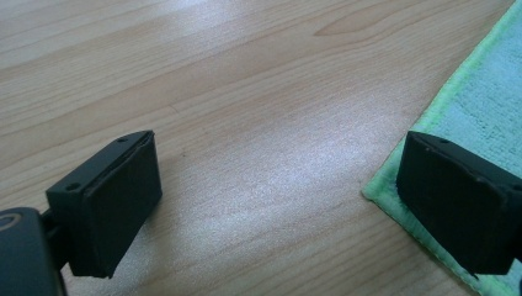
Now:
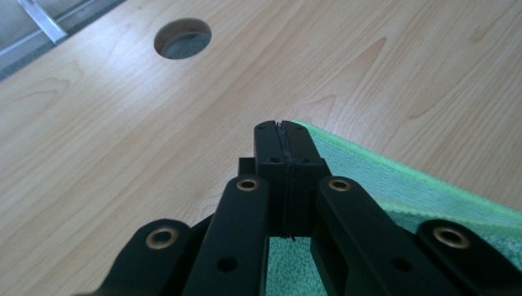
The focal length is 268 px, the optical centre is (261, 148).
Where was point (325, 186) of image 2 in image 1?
on the gripper
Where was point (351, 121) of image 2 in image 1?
out of view
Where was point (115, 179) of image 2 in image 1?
out of view
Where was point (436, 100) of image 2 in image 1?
out of view
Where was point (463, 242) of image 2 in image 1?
on the gripper
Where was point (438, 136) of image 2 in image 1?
out of view
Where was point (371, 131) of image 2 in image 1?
out of view
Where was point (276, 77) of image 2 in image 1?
out of view
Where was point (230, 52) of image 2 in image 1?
out of view
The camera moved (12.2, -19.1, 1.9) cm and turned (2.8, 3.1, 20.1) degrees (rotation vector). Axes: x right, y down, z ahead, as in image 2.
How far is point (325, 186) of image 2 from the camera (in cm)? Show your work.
Same point in image 1: it moves with the camera, so can't triangulate
Estimated depth ≈ 7.9 cm
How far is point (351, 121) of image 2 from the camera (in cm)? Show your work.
Same point in image 1: out of view, so can't triangulate
Estimated depth ≈ 17.7 cm
